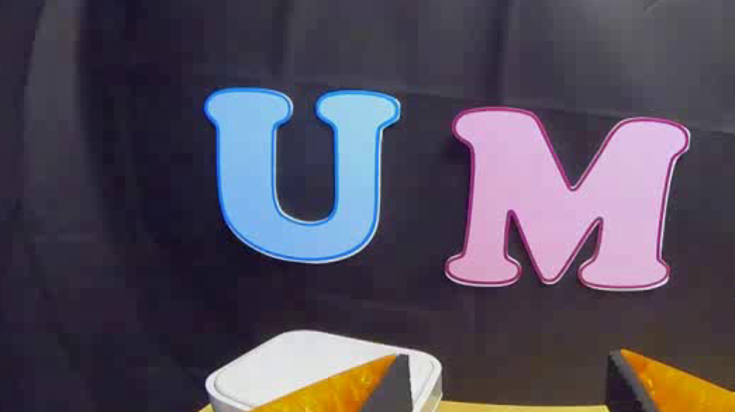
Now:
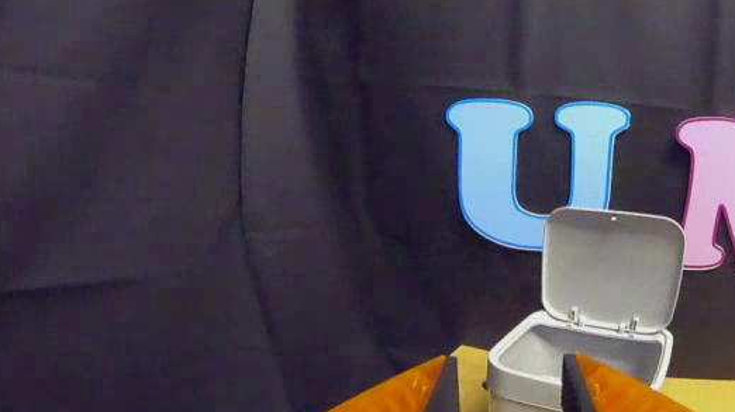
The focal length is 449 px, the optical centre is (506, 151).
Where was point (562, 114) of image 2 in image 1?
[324, 105]
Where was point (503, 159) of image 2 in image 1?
[262, 156]
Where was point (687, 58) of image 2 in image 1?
[472, 40]
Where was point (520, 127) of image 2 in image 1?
[279, 119]
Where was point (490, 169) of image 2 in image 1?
[249, 168]
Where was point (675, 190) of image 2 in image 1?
[456, 192]
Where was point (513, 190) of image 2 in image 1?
[274, 192]
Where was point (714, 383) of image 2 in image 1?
[536, 408]
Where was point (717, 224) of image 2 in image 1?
[507, 232]
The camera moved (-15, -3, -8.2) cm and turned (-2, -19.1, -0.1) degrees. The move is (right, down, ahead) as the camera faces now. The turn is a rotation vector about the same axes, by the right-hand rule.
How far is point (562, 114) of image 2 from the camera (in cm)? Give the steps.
Match in image 1: (324, 105)
Lens distortion: too large to triangulate
Depth by eye ≈ 77.5 cm
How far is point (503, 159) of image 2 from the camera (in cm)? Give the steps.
Match in image 1: (262, 156)
Lens distortion: too large to triangulate
Depth by eye ≈ 80.5 cm
